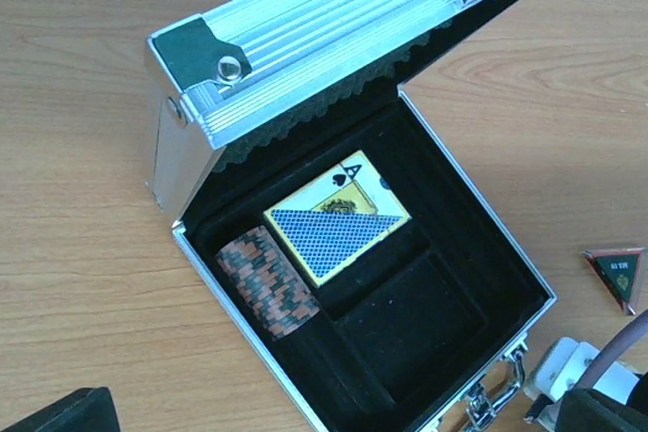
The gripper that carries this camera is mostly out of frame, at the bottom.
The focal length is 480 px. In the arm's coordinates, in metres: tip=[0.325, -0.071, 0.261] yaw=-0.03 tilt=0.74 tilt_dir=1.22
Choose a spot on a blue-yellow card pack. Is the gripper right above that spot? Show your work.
Blue-yellow card pack: pixel (341, 213)
Going straight down, the gripper lands at: (236, 385)
Gap right in the picture ≈ 0.067 m
Gap up in the picture ≈ 0.120 m
Picture right, in the arm's axes = (cos(yaw), sin(yaw)) = (cos(-0.03), sin(-0.03)) = (1.000, -0.030)
Picture up, in the arm's axes = (-sin(yaw), cos(yaw)) = (0.030, 1.000)
Move = gap right × picture right + gap up × picture up = 0.067 × (1.000, -0.030) + 0.120 × (0.030, 1.000) = (0.071, 0.118) m
New position = tip + move = (0.325, -0.071) + (0.071, 0.118) = (0.396, 0.047) m
Distance to move = √(0.071² + 0.118²) = 0.138 m
Lined up (within 0.02 m)? 0.138 ≥ 0.02, so no
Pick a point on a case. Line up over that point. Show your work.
Case: pixel (272, 84)
Going straight down, the gripper lands at: (236, 385)
Gap right in the picture ≈ -0.013 m, after correcting for the viewing angle (in raw pixels, the point is right of the landing spot)
Gap up in the picture ≈ 0.080 m
Picture right, in the arm's axes = (cos(yaw), sin(yaw)) = (cos(-0.03), sin(-0.03)) = (1.000, -0.030)
Picture up, in the arm's axes = (-sin(yaw), cos(yaw)) = (0.030, 1.000)
Move = gap right × picture right + gap up × picture up = -0.013 × (1.000, -0.030) + 0.080 × (0.030, 1.000) = (-0.011, 0.080) m
New position = tip + move = (0.325, -0.071) + (-0.011, 0.080) = (0.314, 0.009) m
Distance to move = √((-0.011)² + 0.080²) = 0.081 m
Lined up to begin with (within 0.02 m)? 0.081 ≥ 0.02, so no
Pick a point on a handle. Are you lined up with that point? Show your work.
Handle: pixel (483, 406)
Going straight down, the gripper lands at: (236, 385)
Gap right in the picture ≈ 0.179 m
Gap up in the picture ≈ -0.017 m
Picture right, in the arm's axes = (cos(yaw), sin(yaw)) = (cos(-0.03), sin(-0.03)) = (1.000, -0.030)
Picture up, in the arm's axes = (-sin(yaw), cos(yaw)) = (0.030, 1.000)
Move = gap right × picture right + gap up × picture up = 0.179 × (1.000, -0.030) + (-0.017) × (0.030, 1.000) = (0.178, -0.022) m
New position = tip + move = (0.325, -0.071) + (0.178, -0.022) = (0.503, -0.093) m
Distance to move = √(0.178² + (-0.022)²) = 0.179 m
Lined up (within 0.02 m)? 0.179 ≥ 0.02, so no
